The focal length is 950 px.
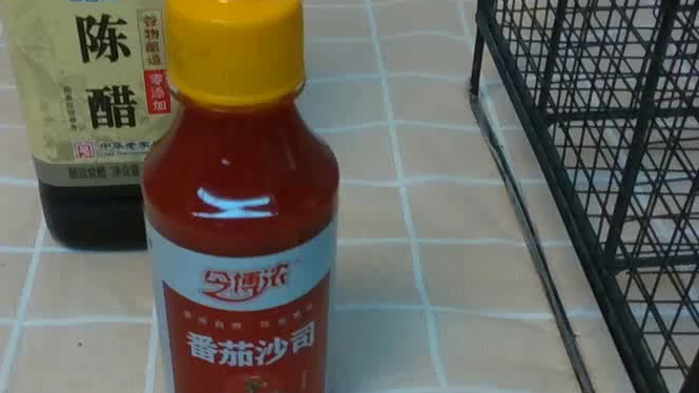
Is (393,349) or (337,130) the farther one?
(337,130)

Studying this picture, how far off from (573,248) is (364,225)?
0.079 m

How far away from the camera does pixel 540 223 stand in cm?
37.9

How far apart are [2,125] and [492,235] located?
0.217 metres

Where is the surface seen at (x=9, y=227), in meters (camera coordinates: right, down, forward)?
(-0.130, 0.012, 0.357)

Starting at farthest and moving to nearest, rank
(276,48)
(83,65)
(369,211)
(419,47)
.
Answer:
(419,47)
(369,211)
(83,65)
(276,48)

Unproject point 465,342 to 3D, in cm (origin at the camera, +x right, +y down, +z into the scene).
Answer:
(3.9, 5.0, 32.3)

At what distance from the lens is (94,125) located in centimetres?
31.4

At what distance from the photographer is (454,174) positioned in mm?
403

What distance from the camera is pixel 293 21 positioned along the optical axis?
0.197m

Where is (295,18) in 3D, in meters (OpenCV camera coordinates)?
(-0.011, -0.036, 0.198)

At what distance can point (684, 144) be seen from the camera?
430 mm

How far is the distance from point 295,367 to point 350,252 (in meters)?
0.117

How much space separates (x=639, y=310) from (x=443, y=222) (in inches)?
3.18

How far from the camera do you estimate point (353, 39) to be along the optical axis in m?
0.493

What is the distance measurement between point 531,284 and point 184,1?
0.649 feet

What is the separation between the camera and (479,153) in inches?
16.42

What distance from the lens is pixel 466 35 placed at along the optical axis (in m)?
0.503

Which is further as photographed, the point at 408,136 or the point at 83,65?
the point at 408,136

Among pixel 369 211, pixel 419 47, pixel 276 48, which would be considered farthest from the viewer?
pixel 419 47

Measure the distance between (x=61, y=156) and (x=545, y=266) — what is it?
179 millimetres

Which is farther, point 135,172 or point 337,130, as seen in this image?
point 337,130

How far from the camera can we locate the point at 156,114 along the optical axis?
0.316m
